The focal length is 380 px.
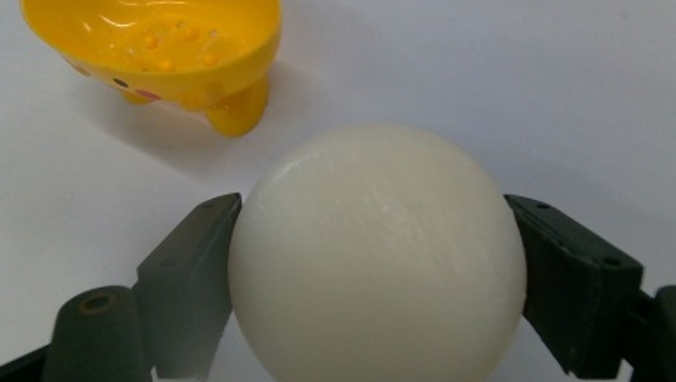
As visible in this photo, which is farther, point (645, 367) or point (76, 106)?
point (76, 106)

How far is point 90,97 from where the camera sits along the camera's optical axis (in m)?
0.216

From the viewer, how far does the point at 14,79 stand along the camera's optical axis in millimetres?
227

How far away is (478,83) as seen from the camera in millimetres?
185

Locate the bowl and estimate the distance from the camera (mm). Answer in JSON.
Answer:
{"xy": [154, 37], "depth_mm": 190}

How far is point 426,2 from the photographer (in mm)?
206

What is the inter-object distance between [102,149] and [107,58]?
0.048 m

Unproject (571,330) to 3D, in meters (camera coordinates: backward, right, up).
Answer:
(-0.070, 0.043, -0.026)

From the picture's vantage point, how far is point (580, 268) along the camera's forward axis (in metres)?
0.067

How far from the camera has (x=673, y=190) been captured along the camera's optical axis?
6.08 inches

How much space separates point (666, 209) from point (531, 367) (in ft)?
0.278

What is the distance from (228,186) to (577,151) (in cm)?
15.9

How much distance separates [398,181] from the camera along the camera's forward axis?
0.237 ft

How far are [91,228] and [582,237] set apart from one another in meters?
0.201

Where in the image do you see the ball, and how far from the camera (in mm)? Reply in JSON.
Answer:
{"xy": [375, 265], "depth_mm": 68}

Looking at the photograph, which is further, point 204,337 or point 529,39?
point 529,39

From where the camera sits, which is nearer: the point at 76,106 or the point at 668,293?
the point at 668,293

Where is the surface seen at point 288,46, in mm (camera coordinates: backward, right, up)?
(-209, -27, 79)

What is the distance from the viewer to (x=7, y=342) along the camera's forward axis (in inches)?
6.66
